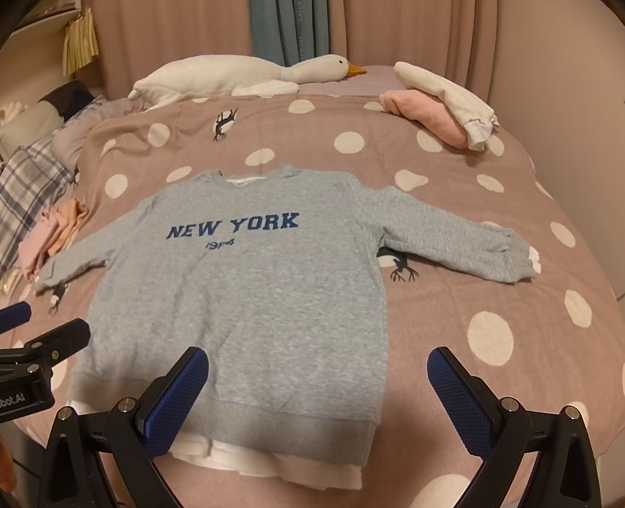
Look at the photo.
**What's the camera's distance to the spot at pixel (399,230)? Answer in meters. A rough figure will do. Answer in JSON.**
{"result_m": 0.30}

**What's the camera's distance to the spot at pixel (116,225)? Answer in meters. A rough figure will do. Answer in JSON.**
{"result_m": 0.40}

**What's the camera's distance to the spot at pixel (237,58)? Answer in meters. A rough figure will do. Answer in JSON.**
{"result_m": 0.61}

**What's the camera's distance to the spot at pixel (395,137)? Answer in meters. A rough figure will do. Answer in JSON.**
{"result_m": 0.50}

